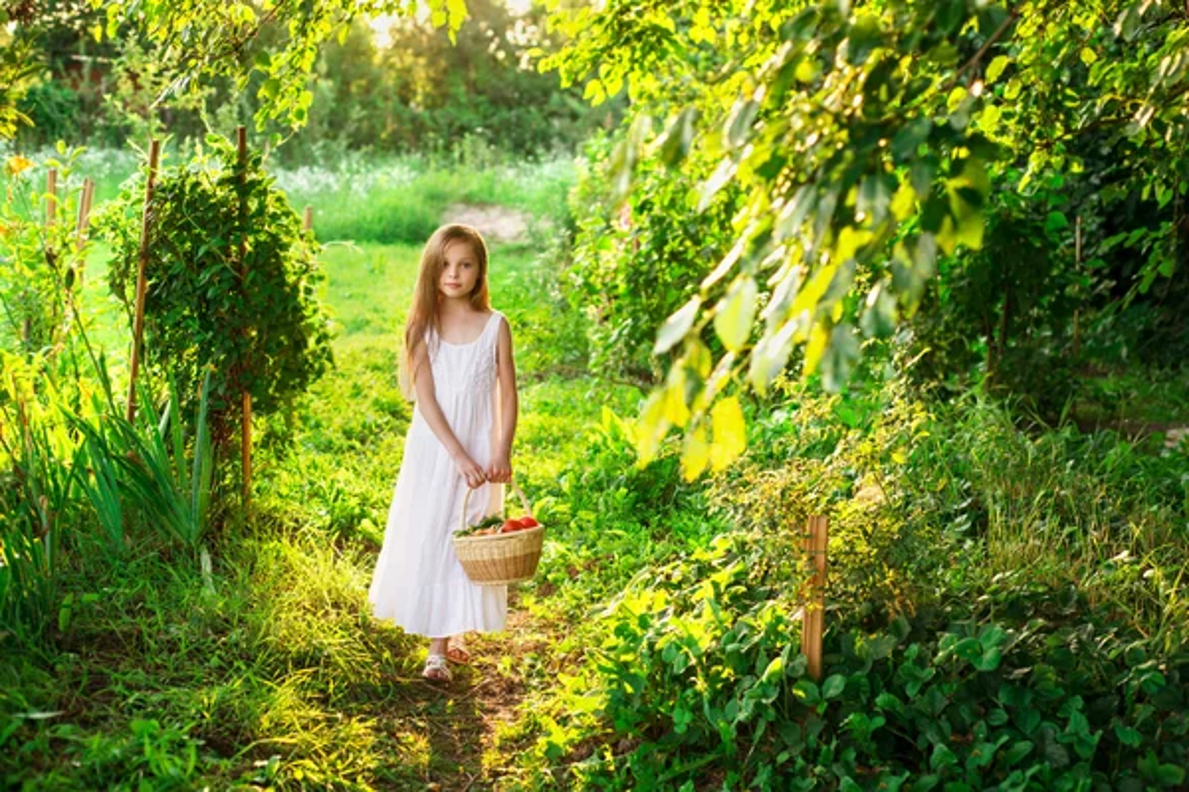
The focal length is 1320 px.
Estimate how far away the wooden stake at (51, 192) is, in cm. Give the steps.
Endpoints: (51, 168), (50, 224)
True size ≈ 25.0 cm
Size in pixels = sqrt((51 - 50)^2 + (224 - 168)^2) = 56 px
Depth = focal length * true size / size in pixels = 1320 * 25.0 / 56 = 589.3 cm
